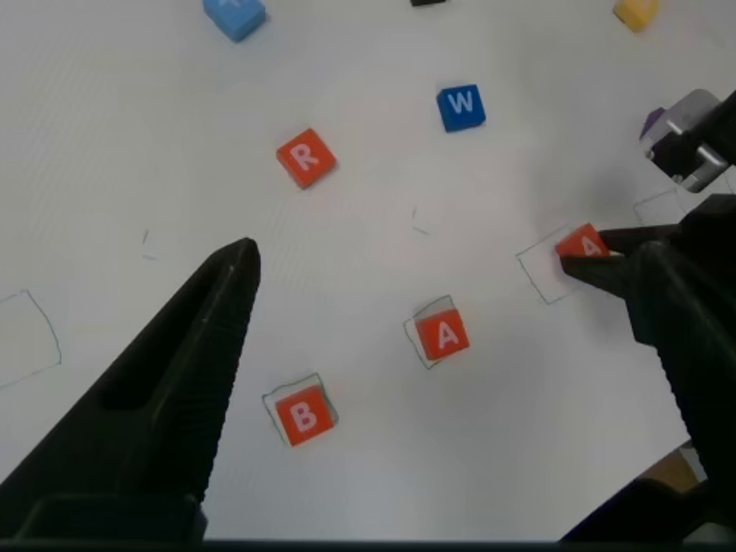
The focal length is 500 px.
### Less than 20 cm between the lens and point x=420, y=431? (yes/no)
No.

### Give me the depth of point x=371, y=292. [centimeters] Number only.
35.9

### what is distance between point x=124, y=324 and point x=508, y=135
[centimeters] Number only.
31.2

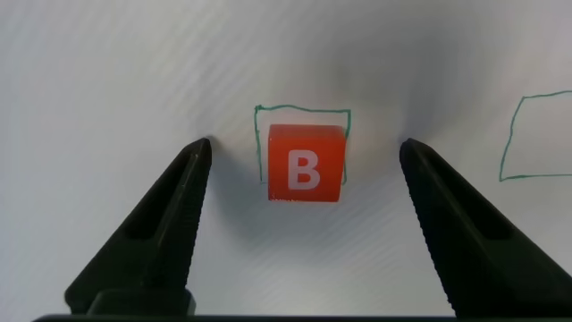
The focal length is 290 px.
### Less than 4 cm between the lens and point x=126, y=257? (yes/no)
No.

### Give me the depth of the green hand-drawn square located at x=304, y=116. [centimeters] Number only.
12.1

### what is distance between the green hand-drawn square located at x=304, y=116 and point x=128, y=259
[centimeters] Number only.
8.2

